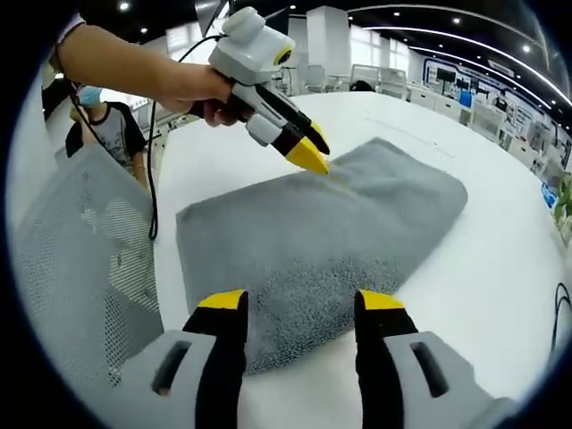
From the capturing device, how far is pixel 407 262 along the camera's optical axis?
15.5 centimetres

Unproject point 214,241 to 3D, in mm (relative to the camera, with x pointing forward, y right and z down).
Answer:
(187, -88, 36)

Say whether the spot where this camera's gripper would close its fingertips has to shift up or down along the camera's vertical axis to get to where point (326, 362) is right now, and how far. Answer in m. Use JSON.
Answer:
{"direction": "down", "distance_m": 0.055}

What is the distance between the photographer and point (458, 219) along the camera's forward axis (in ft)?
0.609

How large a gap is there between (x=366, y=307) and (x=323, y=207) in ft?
0.473

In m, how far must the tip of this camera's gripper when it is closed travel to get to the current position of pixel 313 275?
0.027

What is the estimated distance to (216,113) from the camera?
0.186 metres

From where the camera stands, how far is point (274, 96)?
0.204m

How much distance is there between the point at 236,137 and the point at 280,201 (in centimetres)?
27.4

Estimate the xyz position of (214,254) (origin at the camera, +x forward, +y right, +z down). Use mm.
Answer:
(176, -82, 47)

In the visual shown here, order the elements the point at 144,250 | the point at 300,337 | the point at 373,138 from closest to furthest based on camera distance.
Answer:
the point at 300,337 → the point at 144,250 → the point at 373,138

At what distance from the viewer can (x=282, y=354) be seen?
0.344 feet

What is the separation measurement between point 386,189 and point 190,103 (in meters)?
0.268

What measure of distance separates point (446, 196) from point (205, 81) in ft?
1.143

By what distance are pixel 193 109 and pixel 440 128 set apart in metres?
0.732

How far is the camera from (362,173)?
26.0 cm

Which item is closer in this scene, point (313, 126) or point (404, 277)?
point (404, 277)

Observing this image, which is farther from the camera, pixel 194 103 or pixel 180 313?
pixel 194 103

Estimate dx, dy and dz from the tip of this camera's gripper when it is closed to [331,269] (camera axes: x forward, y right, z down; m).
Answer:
(0.029, 0.019, -0.002)

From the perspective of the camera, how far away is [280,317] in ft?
0.416

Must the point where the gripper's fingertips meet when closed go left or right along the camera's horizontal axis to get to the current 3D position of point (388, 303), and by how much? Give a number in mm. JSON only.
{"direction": "right", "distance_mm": 38}

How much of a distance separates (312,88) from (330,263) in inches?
137.97

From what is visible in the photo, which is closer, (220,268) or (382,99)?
(220,268)

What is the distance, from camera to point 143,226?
0.201 meters

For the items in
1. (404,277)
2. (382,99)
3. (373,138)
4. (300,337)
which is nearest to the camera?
(300,337)

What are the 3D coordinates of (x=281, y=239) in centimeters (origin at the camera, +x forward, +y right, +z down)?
(18.8, -1.4, 3.2)

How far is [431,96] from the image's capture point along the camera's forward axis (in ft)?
5.708
